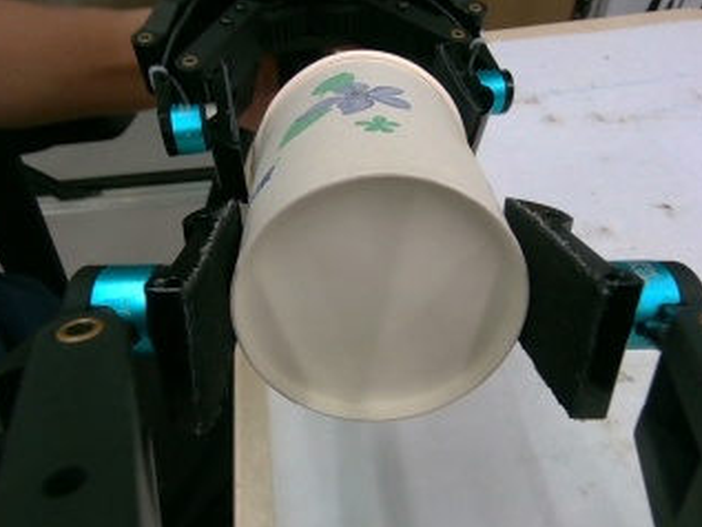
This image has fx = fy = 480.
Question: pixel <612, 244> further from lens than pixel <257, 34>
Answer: Yep.

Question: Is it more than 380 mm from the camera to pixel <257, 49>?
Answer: Nope.

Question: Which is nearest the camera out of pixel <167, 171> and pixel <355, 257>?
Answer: Pixel <355, 257> is in front.

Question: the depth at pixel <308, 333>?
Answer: 88 mm.

